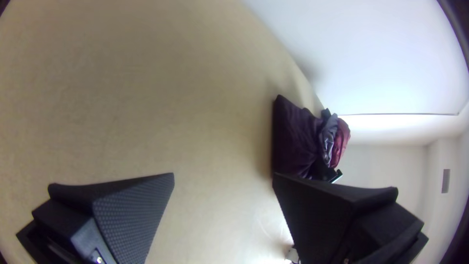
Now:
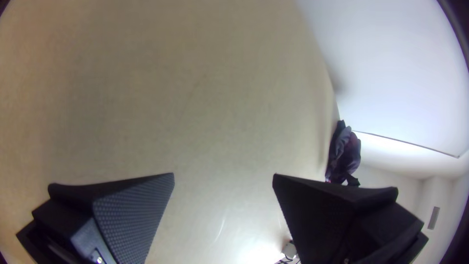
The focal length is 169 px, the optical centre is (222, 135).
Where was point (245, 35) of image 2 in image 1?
[160, 56]
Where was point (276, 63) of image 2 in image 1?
[211, 72]
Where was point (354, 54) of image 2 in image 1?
[322, 35]
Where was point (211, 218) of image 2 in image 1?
[170, 250]
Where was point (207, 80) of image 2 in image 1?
[119, 121]
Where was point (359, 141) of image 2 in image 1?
[347, 126]
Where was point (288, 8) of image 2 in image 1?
[224, 5]
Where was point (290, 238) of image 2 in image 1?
[291, 243]
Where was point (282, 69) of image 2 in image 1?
[222, 76]
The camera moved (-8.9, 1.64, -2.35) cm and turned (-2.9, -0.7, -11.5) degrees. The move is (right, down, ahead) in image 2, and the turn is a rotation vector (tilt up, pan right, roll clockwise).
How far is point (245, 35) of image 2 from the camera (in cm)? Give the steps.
In image 1: (160, 56)
Lens distortion: too large to triangulate
Depth: about 21.2 cm
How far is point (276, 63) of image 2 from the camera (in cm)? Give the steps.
In image 1: (211, 72)
Lens distortion: too large to triangulate
Depth: about 27.1 cm
